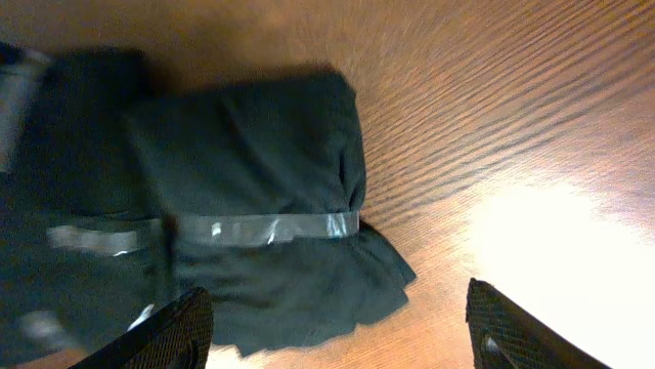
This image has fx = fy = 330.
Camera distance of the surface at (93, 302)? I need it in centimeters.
18.2cm
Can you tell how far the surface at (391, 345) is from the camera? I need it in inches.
8.9in
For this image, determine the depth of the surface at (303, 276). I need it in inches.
6.9in
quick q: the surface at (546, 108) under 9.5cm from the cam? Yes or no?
No
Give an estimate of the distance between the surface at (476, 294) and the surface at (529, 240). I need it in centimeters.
13.7cm
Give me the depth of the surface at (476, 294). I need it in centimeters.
8.9cm
